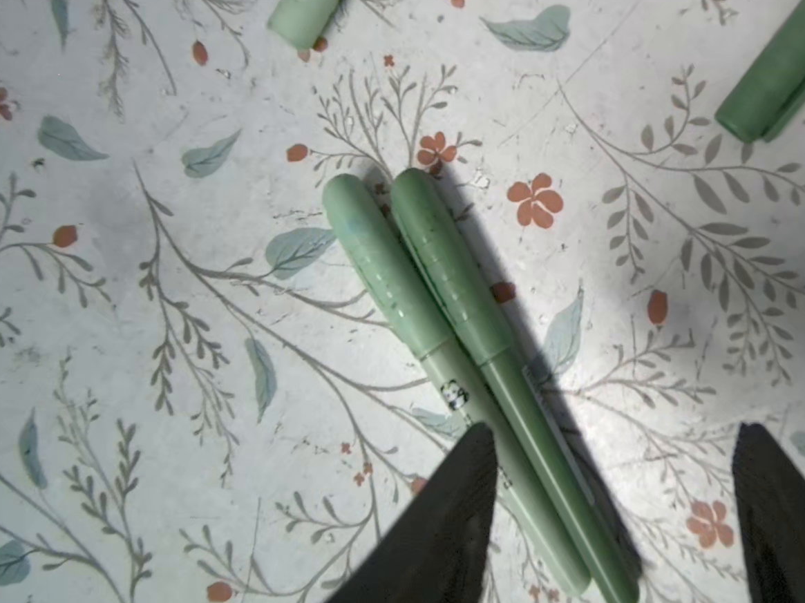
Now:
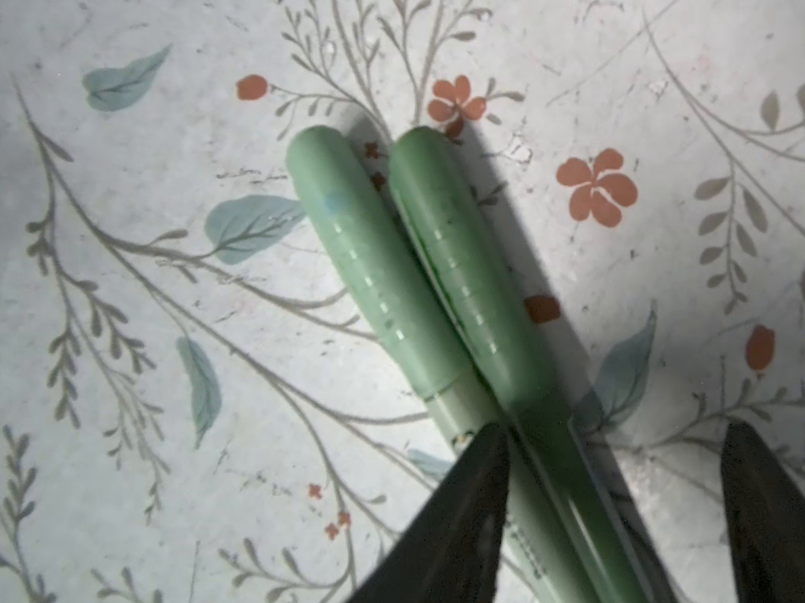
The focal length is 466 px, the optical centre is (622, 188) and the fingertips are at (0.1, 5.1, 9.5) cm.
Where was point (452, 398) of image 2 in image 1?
[440, 357]
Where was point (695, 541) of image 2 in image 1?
[625, 460]
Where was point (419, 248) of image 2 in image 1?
[413, 253]
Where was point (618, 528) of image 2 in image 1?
[568, 456]
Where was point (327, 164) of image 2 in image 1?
[349, 199]
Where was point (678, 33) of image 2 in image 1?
[581, 91]
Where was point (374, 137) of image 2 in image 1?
[381, 180]
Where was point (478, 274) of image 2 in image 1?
[453, 265]
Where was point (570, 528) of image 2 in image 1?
[529, 453]
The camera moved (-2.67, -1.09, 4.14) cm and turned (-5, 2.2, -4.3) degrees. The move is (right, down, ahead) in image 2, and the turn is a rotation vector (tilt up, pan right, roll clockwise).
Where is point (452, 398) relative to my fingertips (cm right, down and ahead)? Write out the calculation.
Match in image 1: (440, 357)
Lens distortion: small
Without the rotation = (440, 357) rotated by (5, -2.2, 4.3) degrees = (414, 300)
Shift in y = 300 − 398 = -98 px
Pixels from centre = 300 − 188 = 112 px
Depth = (focal length × move down − pixels from centre × move ahead) ÷ shift = (466 × (-1.09) − 112 × 4.14) ÷ (-98) = (-507.94 − 463.68) ÷ (-98) = -971.62 ÷ (-98) = 9.9 cm
Right of the camera ≈ -3.6 cm
Down from the camera ≈ 4.2 cm
Offset = (right, down, depth) − fingertips = (-3.6, 4.2, 9.9) − (0.1, 5.1, 9.5) = (-3.7, -0.9, 0.4) cm
Between the fingers? maybe
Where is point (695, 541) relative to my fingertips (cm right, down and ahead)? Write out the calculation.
Match in image 1: (625, 460)
Lens distortion: small
Without the rotation = (625, 460) rotated by (5, -2.2, 4.3) degrees = (589, 407)
Shift in y = 407 − 541 = -134 px
Pixels from centre = 407 − 188 = 219 px
Depth = (focal length × move down − pixels from centre × move ahead) ÷ shift = (466 × (-1.09) − 219 × 4.14) ÷ (-134) = (-507.94 − 906.66) ÷ (-134) = -1414.6 ÷ (-134) = 10.6 cm
Right of the camera ≈ 1.7 cm
Down from the camera ≈ 7.5 cm
Offset = (right, down, depth) − fingertips = (1.7, 7.5, 10.6) − (0.1, 5.1, 9.5) = (1.6, 2.4, 1.1) cm
Between the fingers? no
